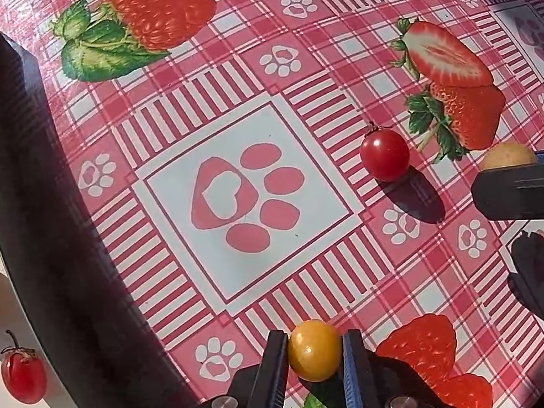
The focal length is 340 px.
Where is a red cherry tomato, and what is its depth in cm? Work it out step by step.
Position in the image: (385, 153)
Endpoints: (366, 134), (403, 174)
Size in the image = √((403 - 366)² + (174 - 134)²) = 54 px
Actual size ≈ 2.2 cm
Distance from the camera = focal length · actual size / size in the image = 340 · 2.2 / 54 = 13.9 cm
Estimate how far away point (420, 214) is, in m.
0.149
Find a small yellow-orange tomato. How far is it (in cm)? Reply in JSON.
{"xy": [314, 350], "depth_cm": 10.9}
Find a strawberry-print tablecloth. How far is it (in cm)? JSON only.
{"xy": [256, 57], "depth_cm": 13.9}
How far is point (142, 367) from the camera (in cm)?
12.0
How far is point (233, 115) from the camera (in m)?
0.136
